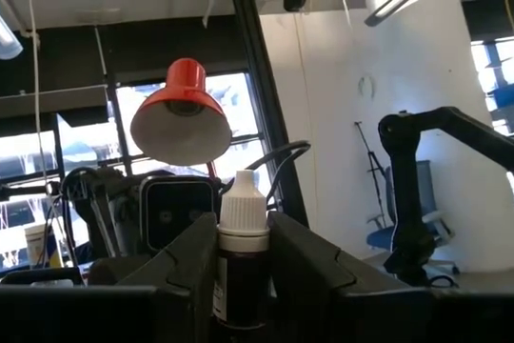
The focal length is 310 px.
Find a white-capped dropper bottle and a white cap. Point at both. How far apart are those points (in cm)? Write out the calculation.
White-capped dropper bottle: pixel (243, 274), depth ~ 8.8 cm
White cap: pixel (245, 203), depth ~ 9.2 cm
Difference across the image ~ 2.0 cm
Depth difference = 9.2 - 8.8 = 0.4 cm
Distance = sqrt(difference across the image**2 + depth difference**2) = sqrt(2.0**2 + 0.4**2) = 2.0 cm
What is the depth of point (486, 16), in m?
3.290
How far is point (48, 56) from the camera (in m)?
2.789
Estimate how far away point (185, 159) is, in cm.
36.1
